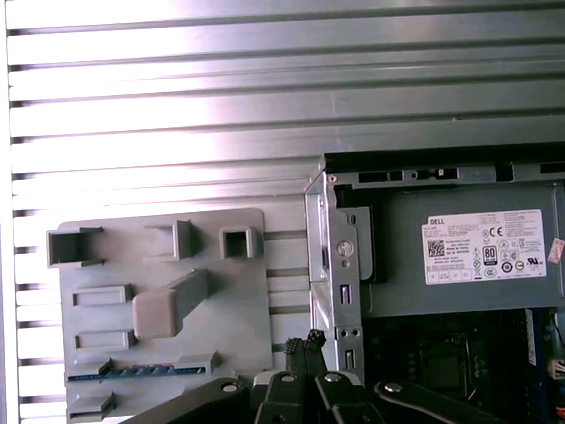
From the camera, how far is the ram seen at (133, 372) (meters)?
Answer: around 0.353 meters
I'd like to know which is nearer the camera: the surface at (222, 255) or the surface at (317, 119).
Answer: the surface at (222, 255)
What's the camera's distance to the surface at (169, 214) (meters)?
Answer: around 0.371 meters
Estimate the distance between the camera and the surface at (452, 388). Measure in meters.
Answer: around 0.351 meters
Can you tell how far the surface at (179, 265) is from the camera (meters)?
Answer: around 0.367 meters
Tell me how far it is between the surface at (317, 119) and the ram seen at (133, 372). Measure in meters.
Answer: around 0.326 meters
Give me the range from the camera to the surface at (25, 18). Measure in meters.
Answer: around 0.383 meters
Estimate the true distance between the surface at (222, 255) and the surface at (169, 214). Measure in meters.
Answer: around 0.085 meters
